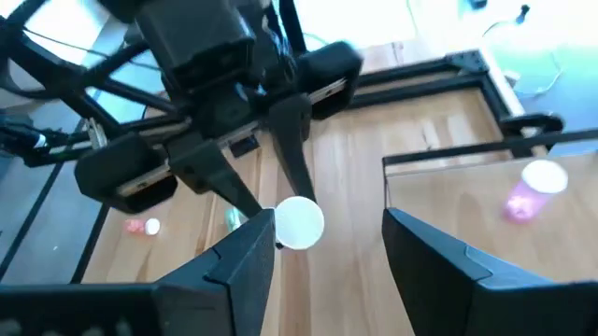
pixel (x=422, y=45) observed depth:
0.63 metres
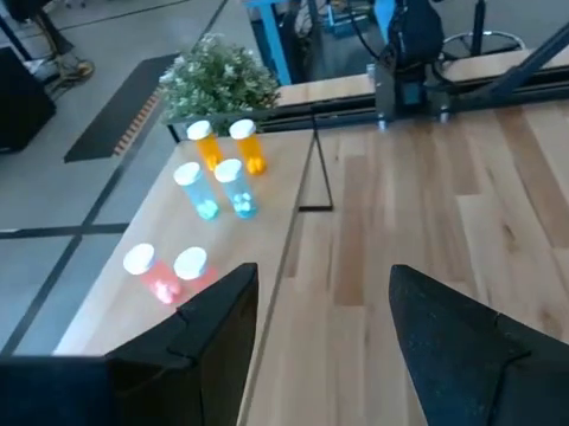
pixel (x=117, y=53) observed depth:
3.89 metres
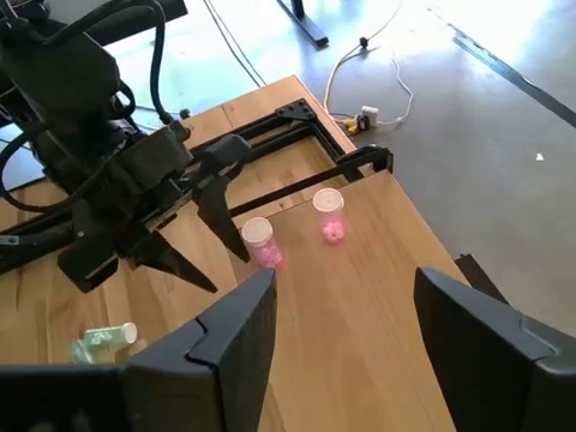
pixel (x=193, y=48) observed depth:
2.60 metres
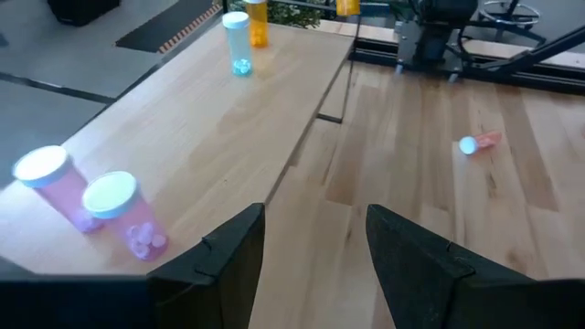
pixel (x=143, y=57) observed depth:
2.34 metres
